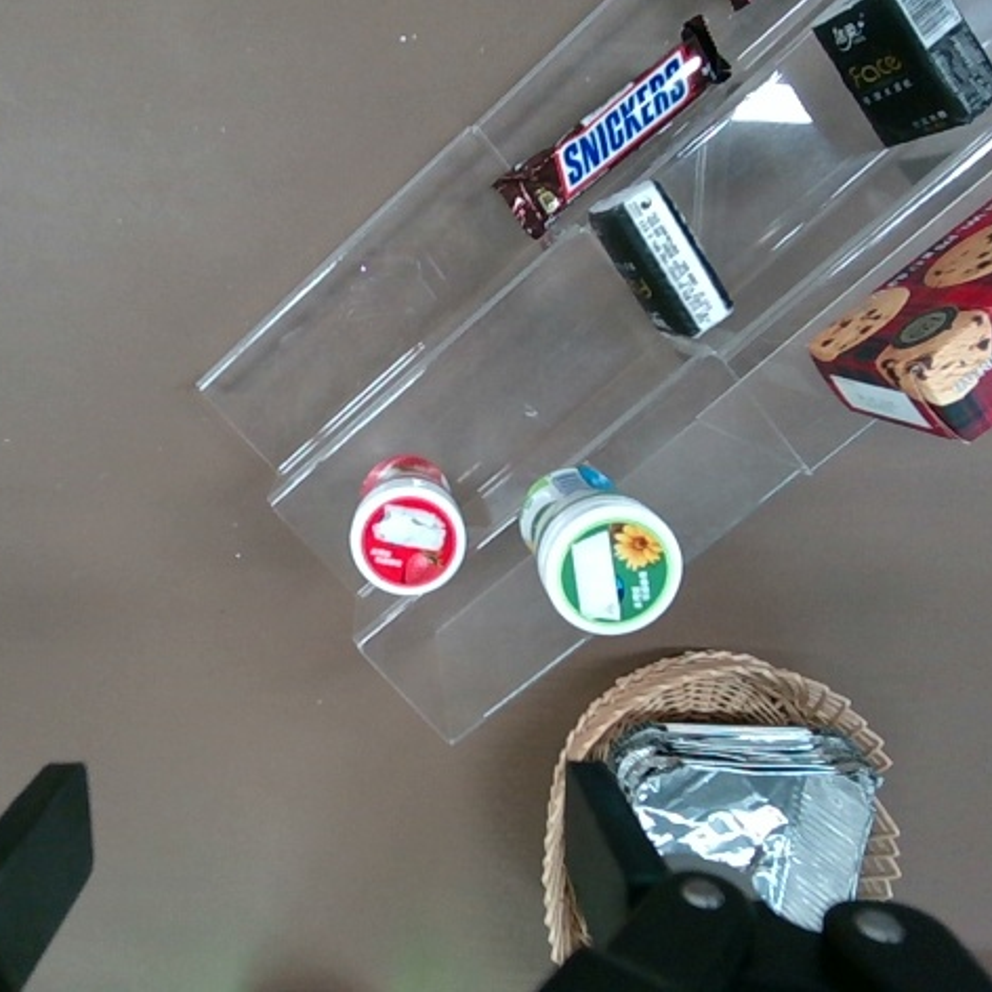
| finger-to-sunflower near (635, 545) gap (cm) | 19.9 |
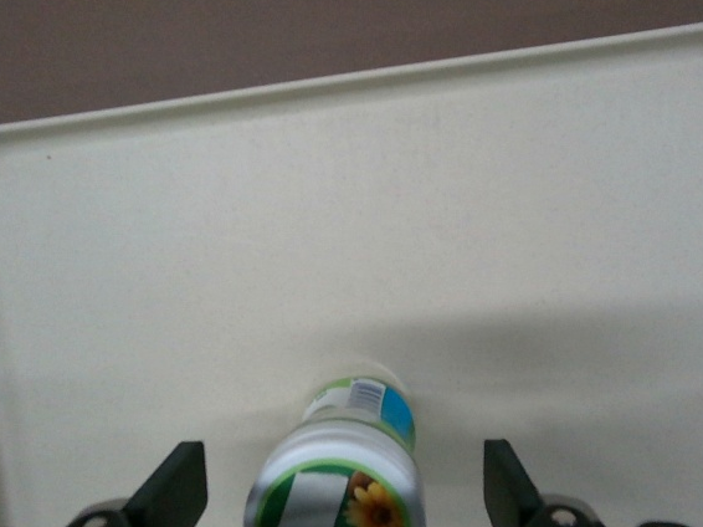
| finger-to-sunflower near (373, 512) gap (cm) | 2.3 |
